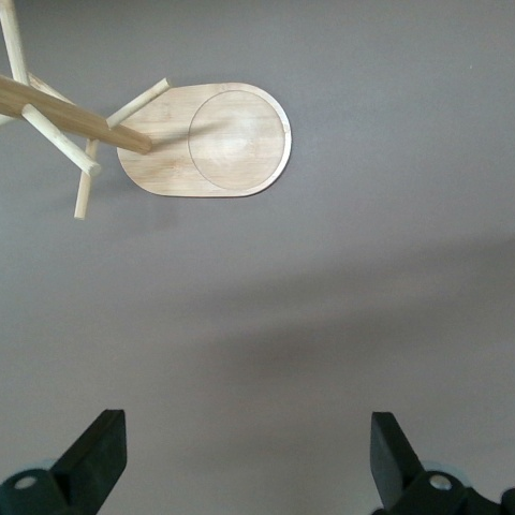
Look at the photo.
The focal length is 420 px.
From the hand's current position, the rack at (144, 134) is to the left.
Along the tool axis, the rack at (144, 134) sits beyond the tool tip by 364 millimetres.
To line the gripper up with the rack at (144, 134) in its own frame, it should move 152 millimetres left and 188 millimetres up.
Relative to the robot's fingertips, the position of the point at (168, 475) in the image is lower.
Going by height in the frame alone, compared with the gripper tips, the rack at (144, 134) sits higher.
